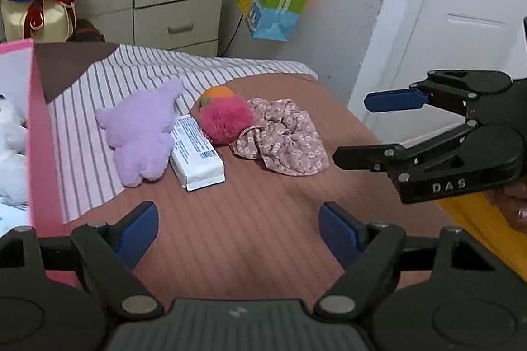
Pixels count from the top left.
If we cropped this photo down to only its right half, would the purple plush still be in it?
no

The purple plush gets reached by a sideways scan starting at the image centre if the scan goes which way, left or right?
left

